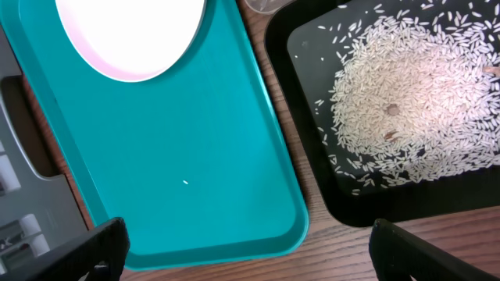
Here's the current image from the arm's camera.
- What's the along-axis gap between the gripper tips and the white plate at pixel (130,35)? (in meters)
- 0.226 meters along the approach axis.
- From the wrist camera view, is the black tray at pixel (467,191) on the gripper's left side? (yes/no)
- No.
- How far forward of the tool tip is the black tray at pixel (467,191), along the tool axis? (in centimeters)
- 9.1 centimeters or so.
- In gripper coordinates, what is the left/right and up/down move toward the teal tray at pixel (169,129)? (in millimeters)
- The alignment correction needed for the teal tray at pixel (169,129) in the end effector's frame is 93 millimeters left and 41 millimeters down.
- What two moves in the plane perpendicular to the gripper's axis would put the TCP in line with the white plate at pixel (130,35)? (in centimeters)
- It's 13.0 centimeters left and 6.0 centimeters up in the gripper's frame.
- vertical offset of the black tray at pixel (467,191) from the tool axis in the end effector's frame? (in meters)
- The gripper's vertical error to the black tray at pixel (467,191), expressed in its own frame, is 0.048 meters down.
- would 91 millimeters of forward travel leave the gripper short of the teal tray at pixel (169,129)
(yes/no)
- Yes.
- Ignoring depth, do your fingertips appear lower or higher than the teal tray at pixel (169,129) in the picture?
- The fingertips are lower in the picture.
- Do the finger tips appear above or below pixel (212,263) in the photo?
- In the photo, the finger tips are above pixel (212,263).
